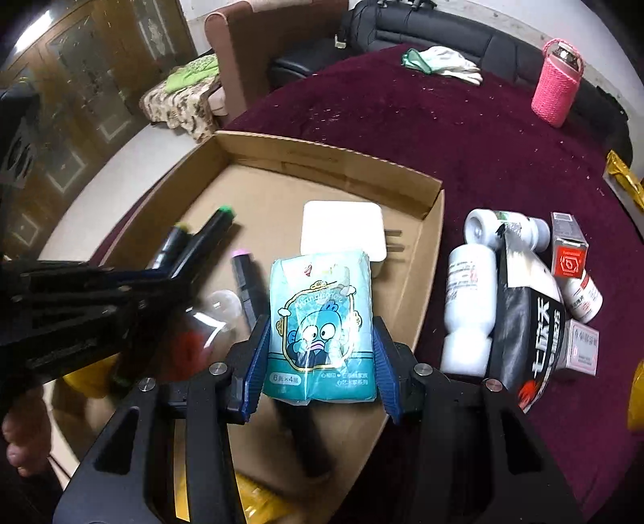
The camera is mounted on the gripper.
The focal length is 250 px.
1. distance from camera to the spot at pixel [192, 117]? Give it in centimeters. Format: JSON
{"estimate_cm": 133.4}
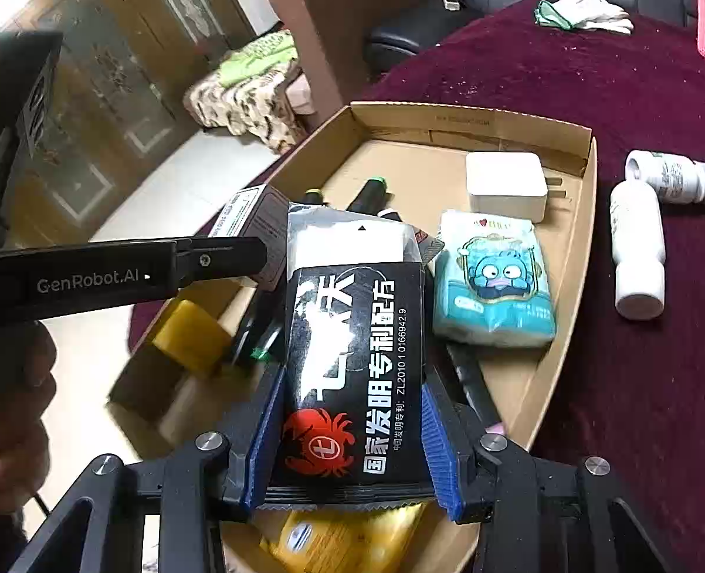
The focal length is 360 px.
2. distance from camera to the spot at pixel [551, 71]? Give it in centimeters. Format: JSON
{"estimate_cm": 30.1}
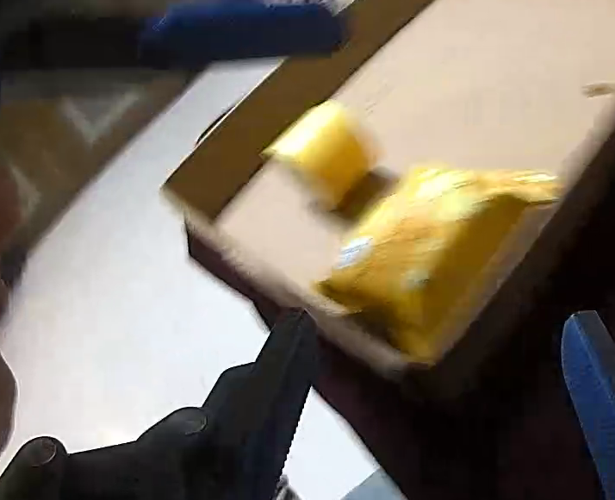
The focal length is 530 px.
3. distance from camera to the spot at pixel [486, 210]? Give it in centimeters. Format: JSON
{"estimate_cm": 16.3}
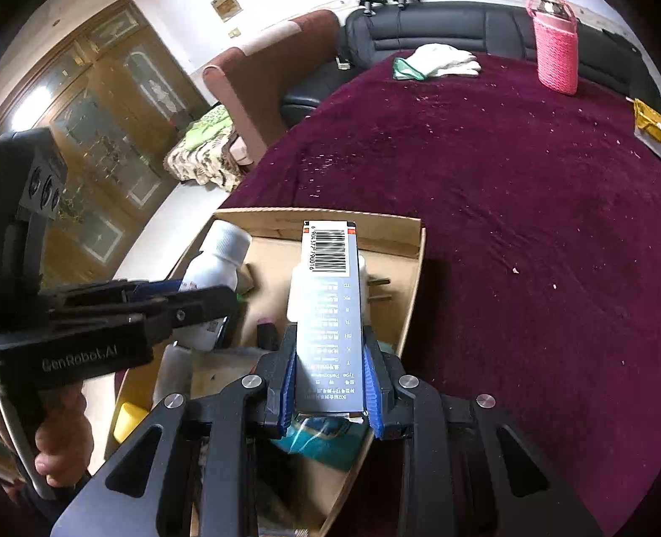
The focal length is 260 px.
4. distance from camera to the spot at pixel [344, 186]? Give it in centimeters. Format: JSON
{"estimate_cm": 25.2}
